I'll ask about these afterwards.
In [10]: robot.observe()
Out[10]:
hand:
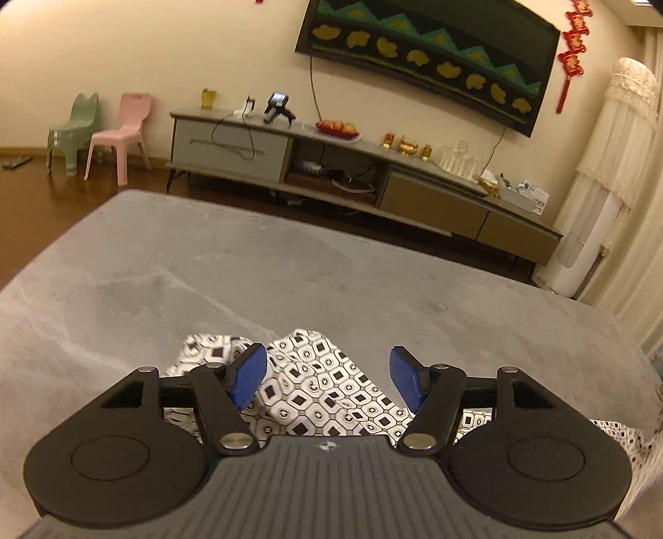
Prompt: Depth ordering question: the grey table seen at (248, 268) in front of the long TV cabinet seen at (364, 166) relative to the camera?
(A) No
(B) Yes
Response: B

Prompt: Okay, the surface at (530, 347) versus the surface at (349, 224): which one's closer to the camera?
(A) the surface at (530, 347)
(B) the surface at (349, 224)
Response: A

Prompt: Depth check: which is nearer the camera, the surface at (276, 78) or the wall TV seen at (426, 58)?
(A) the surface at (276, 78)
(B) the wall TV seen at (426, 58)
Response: B

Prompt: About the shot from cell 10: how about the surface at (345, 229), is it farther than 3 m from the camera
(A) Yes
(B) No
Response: B

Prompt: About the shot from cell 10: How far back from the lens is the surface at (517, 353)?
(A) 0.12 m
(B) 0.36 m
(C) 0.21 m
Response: B

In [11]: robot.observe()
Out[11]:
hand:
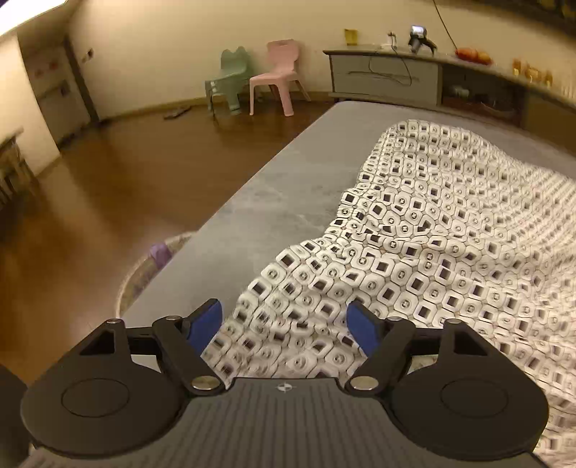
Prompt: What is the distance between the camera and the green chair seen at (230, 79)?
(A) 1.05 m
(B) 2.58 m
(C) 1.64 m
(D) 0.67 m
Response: C

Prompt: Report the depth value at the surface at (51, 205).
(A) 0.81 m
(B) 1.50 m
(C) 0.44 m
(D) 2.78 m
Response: B

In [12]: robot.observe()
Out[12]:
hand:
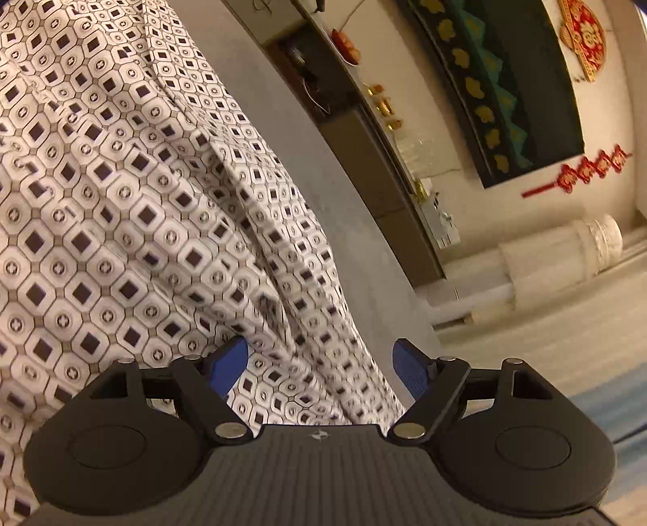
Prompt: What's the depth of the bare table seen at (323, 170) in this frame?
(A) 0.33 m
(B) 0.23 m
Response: A

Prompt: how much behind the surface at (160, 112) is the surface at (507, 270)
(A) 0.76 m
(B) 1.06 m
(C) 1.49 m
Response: C

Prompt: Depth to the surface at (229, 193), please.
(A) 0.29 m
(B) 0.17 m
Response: B

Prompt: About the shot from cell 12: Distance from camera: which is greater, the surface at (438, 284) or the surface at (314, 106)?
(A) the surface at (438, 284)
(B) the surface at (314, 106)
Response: A

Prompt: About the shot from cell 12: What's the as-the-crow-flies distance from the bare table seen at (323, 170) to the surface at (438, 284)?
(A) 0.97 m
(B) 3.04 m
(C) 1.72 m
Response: C

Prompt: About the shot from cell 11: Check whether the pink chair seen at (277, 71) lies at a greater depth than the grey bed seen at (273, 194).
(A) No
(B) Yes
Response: B

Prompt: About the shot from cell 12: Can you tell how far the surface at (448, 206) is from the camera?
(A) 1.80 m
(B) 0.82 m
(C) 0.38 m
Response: A

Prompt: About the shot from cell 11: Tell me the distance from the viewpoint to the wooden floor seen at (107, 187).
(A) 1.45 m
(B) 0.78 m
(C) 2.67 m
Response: A

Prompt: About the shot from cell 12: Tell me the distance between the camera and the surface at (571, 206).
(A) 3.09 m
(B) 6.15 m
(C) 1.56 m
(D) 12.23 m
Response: C

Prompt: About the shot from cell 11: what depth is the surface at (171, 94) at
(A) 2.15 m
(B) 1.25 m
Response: A

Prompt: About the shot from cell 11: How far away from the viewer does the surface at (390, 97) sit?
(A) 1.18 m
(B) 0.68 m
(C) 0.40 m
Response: A

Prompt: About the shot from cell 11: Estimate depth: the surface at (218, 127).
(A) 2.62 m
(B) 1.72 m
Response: B

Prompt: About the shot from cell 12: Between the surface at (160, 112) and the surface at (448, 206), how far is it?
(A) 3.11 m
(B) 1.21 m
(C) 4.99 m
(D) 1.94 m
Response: D

